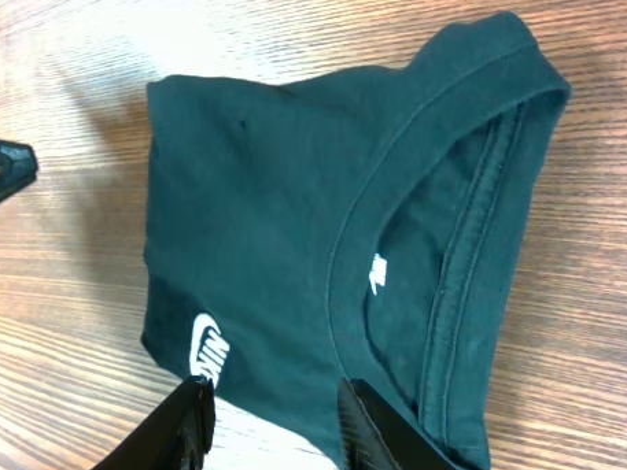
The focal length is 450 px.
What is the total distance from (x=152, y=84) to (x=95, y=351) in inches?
7.39

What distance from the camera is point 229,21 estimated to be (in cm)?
23.4

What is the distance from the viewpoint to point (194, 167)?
0.240m

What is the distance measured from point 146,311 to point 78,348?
7.8 cm

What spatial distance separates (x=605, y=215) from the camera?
7.08 inches

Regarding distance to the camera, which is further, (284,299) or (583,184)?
(284,299)

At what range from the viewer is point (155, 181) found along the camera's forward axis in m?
0.256

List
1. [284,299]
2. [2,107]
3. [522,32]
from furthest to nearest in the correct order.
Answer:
[2,107], [284,299], [522,32]

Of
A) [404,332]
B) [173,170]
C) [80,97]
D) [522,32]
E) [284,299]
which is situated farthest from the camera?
[80,97]

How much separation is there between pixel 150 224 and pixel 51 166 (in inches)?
4.12

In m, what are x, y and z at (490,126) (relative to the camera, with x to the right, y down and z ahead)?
(0.066, -0.041, 0.174)

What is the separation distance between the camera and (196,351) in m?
0.256

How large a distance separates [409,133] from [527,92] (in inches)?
1.70

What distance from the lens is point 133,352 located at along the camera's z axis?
0.286 m

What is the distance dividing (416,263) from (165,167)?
0.149 metres

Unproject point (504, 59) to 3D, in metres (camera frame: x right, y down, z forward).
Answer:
(0.069, -0.064, 0.168)

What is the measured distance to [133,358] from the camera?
0.941ft

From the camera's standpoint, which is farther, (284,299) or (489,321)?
(284,299)

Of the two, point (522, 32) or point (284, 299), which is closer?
point (522, 32)

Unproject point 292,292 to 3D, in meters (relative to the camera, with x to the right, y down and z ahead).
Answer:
(-0.011, 0.029, 0.223)

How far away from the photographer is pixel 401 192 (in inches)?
7.46

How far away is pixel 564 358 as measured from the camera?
190 mm

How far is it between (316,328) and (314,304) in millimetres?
12
